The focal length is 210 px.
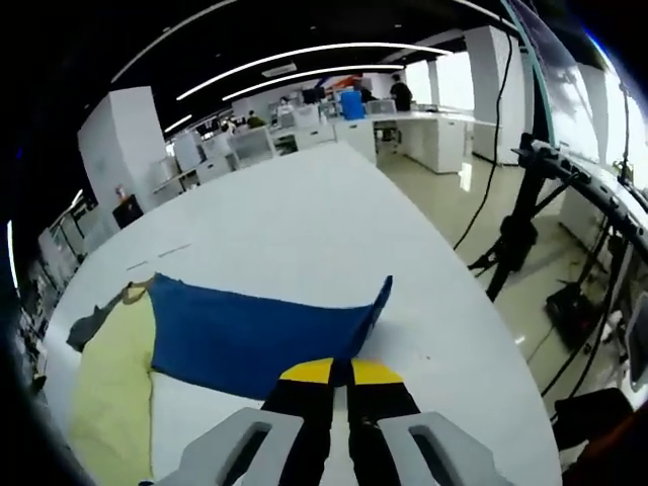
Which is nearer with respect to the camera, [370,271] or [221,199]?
[370,271]

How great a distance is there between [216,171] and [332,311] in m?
2.35

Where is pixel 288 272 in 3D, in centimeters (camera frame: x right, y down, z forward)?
(-5.8, 1.6, 26.0)

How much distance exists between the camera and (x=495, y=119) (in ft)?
7.08

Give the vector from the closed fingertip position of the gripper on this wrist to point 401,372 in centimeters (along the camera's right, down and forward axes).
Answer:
(4.0, 3.3, 1.9)

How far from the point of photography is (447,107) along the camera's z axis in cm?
358.4

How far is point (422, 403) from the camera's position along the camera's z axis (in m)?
0.12

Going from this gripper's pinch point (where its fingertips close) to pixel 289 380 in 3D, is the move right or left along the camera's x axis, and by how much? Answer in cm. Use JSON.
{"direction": "left", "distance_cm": 3.1}

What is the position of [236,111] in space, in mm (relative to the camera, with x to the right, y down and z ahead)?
(-3079, -4608, 4989)

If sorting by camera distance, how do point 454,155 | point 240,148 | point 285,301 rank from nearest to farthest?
point 285,301, point 240,148, point 454,155

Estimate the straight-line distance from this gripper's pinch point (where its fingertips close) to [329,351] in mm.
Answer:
53

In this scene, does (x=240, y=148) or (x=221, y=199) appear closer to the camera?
(x=221, y=199)

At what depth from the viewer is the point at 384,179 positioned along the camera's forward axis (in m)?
0.43

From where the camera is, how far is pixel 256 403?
0.14 m

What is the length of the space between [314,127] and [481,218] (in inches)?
70.24

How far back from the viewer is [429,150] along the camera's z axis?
7.473 ft

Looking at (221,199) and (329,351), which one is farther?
(221,199)

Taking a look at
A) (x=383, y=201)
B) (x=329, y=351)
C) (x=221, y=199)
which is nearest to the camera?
(x=329, y=351)

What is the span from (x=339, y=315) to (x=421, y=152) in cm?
295.6

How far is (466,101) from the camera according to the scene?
299.4 centimetres

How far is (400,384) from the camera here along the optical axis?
7.8 cm

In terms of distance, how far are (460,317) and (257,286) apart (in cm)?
22.7

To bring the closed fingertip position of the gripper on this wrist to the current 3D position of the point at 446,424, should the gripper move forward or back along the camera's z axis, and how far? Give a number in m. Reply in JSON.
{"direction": "back", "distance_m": 0.080}

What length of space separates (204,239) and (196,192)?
1.821 feet

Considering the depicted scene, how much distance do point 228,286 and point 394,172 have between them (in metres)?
2.75

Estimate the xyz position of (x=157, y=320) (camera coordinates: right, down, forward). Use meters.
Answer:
(-0.260, 0.088, 0.225)

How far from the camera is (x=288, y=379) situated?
81 millimetres
